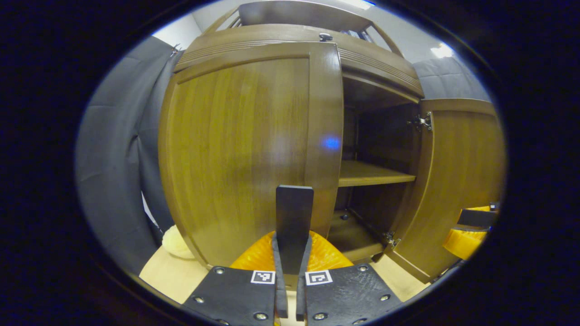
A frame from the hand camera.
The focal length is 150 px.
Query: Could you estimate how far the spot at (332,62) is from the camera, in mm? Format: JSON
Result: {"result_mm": 114}
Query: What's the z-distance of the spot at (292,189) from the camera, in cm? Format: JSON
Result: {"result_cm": 11.0}
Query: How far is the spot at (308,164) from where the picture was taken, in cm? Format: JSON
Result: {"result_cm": 14.0}
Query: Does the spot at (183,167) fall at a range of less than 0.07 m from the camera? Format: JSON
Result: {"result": false}
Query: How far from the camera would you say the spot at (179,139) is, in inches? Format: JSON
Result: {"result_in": 5.2}
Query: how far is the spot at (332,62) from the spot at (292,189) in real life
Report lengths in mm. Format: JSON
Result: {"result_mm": 155}
